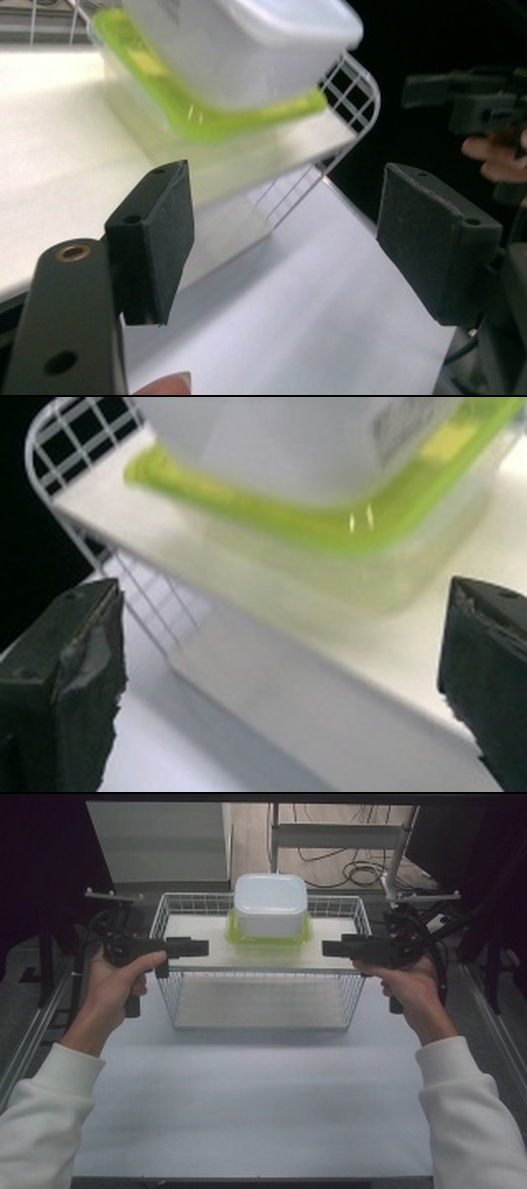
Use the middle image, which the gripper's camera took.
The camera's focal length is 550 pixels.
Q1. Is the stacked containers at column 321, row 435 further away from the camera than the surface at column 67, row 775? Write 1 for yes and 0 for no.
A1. 1

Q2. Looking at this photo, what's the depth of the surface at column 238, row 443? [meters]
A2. The depth is 0.19 m.

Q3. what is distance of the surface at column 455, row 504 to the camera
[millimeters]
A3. Roughly 200 mm.

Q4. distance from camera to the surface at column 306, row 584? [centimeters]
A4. Roughly 24 cm from the viewpoint.

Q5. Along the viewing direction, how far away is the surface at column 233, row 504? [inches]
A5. The camera is 8 in from the surface at column 233, row 504.

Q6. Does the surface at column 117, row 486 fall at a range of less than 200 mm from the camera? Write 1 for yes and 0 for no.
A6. 0

